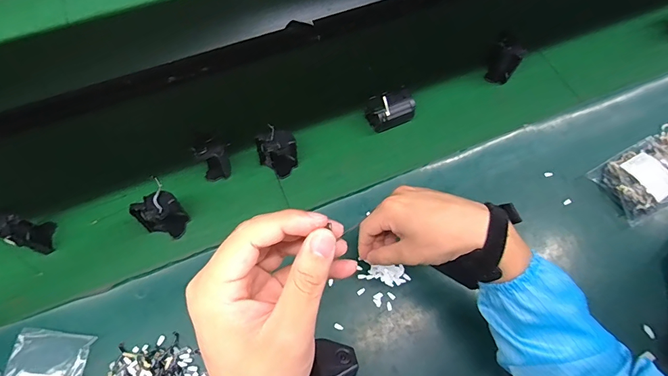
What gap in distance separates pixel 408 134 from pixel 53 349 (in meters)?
0.555

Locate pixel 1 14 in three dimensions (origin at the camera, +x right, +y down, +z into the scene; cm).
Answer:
(-59.6, -31.1, 69.5)

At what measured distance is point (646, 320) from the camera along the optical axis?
484 millimetres

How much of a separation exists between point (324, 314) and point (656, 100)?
0.602 m

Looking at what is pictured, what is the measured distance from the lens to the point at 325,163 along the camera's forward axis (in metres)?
0.585

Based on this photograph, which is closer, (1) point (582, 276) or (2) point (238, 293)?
(2) point (238, 293)

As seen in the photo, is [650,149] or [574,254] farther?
[650,149]

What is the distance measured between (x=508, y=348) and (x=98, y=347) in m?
0.454

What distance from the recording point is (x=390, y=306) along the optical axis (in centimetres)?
48.9

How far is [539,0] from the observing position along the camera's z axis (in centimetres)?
125.1

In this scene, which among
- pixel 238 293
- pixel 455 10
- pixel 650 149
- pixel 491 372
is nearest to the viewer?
pixel 238 293

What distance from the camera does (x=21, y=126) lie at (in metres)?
0.601

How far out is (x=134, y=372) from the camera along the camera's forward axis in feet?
1.460

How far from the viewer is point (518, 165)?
0.569m

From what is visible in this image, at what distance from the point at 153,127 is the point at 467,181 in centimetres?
52.4

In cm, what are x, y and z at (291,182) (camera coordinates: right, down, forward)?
(-6.3, -0.7, 56.6)

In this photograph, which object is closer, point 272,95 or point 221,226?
point 221,226

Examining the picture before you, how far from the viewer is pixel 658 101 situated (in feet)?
1.983

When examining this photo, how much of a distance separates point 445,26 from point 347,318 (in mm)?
535

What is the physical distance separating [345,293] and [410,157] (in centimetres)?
25.5

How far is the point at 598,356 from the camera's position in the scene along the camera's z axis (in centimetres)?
36.1

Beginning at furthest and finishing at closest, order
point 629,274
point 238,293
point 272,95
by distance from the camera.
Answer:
point 272,95
point 629,274
point 238,293

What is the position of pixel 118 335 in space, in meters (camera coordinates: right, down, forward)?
(-0.258, 0.177, 0.465)
